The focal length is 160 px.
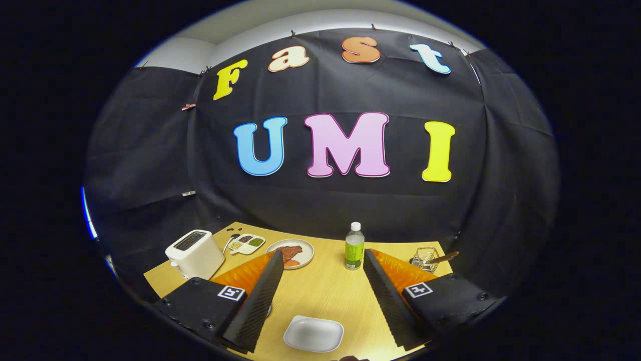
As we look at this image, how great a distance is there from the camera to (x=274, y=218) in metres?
0.854

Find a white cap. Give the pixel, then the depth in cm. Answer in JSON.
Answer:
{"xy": [356, 226], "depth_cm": 46.8}

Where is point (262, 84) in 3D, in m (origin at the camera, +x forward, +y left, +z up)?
(0.661, 0.334, 0.621)

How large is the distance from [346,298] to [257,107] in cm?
99.9

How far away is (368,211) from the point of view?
0.708 metres

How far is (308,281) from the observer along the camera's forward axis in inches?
18.50

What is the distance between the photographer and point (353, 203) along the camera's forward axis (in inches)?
28.15

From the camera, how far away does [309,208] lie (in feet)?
2.545

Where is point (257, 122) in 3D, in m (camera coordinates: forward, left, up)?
(0.724, 0.343, 0.376)

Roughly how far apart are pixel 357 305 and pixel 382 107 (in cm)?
81.1

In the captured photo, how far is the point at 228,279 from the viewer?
8.2 centimetres

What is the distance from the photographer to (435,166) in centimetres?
58.3

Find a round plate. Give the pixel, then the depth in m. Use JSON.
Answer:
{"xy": [306, 257], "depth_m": 0.600}

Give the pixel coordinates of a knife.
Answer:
(446, 256)

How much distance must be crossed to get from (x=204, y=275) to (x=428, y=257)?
808 mm

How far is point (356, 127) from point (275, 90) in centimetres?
46.4

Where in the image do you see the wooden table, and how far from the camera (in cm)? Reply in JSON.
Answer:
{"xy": [325, 291], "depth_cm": 42.0}

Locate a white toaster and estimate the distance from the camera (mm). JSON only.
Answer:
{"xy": [195, 253], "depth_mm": 368}

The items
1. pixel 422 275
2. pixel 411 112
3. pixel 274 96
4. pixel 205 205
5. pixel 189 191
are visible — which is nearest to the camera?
pixel 422 275

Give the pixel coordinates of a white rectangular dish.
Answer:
(313, 333)

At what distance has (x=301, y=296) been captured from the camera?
1.299 ft

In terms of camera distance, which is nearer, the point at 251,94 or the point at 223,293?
the point at 223,293
